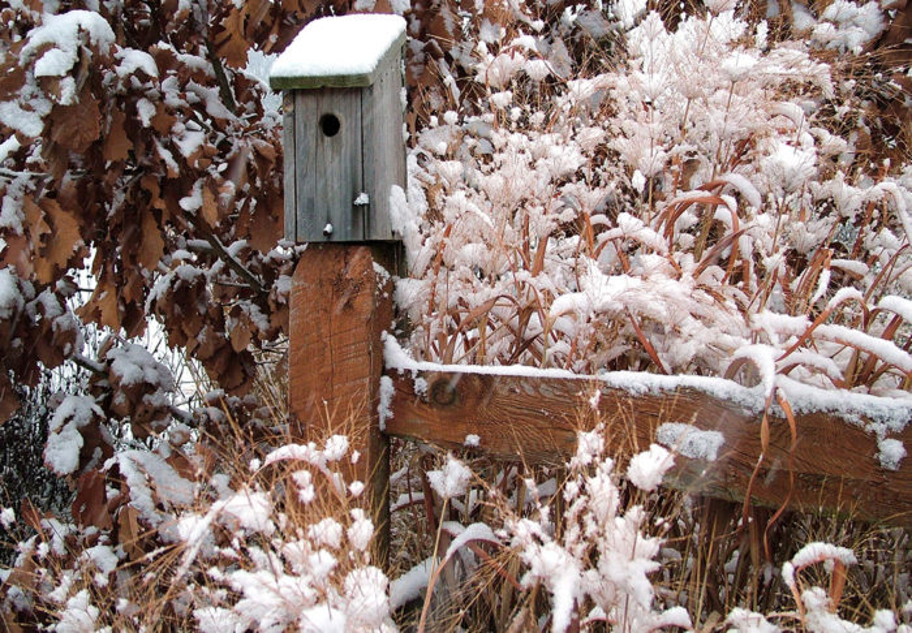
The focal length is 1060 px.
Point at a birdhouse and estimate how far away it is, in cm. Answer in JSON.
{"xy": [343, 126], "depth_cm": 139.3}
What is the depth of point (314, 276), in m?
1.415
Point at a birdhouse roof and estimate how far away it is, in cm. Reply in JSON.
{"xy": [339, 52], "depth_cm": 138.1}
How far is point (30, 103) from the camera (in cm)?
157.3
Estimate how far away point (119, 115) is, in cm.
164.5
